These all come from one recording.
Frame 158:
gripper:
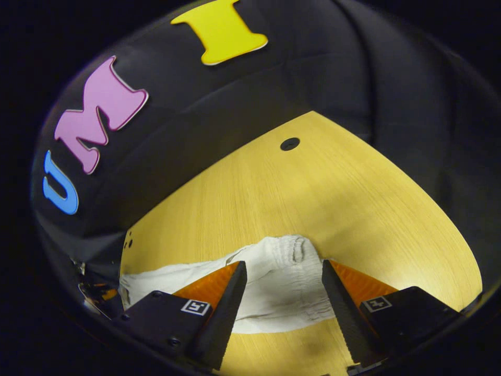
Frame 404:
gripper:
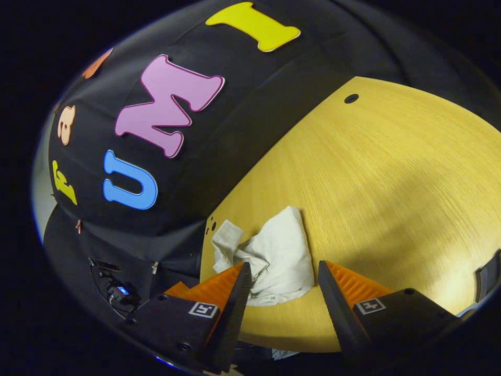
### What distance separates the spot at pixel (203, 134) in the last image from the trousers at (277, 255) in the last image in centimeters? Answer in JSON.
{"answer_cm": 47.3}

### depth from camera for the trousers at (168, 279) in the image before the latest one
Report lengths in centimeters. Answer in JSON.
{"answer_cm": 27.9}

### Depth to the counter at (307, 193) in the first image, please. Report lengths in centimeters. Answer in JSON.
{"answer_cm": 25.8}

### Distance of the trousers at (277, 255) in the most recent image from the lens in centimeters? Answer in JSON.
{"answer_cm": 25.9}

